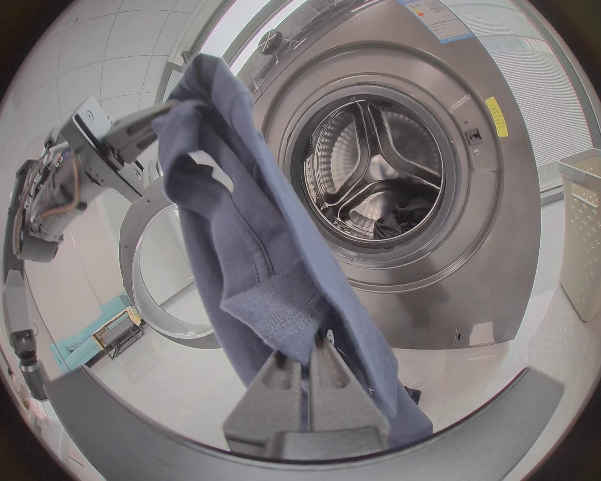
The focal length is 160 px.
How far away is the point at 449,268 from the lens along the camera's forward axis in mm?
218

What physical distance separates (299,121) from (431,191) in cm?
42.6

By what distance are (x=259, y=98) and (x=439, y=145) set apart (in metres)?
0.339

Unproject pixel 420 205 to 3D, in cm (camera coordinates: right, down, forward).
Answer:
(27.5, -7.8, 32.0)

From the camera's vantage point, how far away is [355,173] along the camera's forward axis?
20.20 inches

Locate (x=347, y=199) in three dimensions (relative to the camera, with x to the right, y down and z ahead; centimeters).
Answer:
(17.4, -14.9, 58.7)

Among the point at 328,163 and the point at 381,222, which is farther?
the point at 328,163

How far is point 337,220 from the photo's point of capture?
643 mm

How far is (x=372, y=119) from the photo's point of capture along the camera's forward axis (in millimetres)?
402

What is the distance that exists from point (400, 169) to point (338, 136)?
0.234 metres

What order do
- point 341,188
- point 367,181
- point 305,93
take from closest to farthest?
point 305,93 < point 367,181 < point 341,188

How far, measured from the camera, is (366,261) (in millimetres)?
314

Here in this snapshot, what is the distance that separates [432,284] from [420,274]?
0.031 meters

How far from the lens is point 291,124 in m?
0.274

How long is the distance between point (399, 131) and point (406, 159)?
0.088 meters

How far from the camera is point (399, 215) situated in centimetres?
37.0

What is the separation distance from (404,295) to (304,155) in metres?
0.367

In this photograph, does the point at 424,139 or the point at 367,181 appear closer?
the point at 424,139

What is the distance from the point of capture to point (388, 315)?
1.087 feet

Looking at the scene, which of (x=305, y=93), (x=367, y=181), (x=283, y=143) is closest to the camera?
(x=305, y=93)

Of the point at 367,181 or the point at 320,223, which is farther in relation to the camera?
the point at 367,181

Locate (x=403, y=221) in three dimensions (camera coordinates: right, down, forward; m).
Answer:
(0.254, -0.045, 0.362)

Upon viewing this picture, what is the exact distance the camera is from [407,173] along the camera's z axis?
1.369 feet
